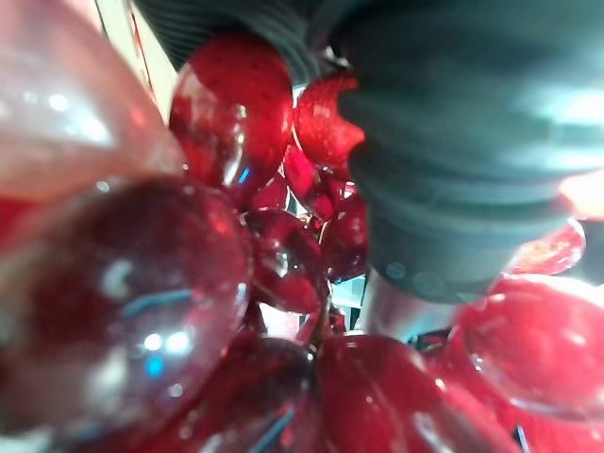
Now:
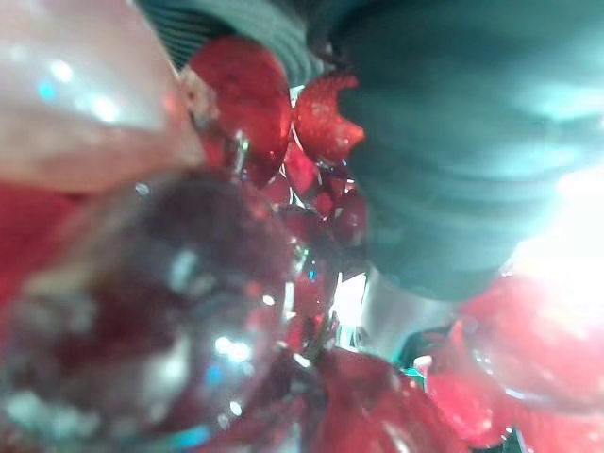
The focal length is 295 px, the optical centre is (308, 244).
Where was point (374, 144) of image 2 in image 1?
on the gripper
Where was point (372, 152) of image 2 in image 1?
on the gripper
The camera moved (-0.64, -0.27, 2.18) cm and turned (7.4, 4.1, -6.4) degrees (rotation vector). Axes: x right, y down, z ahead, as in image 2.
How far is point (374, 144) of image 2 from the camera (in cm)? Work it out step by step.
In image 1: it moves with the camera, so can't triangulate
Depth ≈ 6.3 cm
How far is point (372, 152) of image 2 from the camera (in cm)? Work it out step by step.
In image 1: it moves with the camera, so can't triangulate
Depth ≈ 6.3 cm
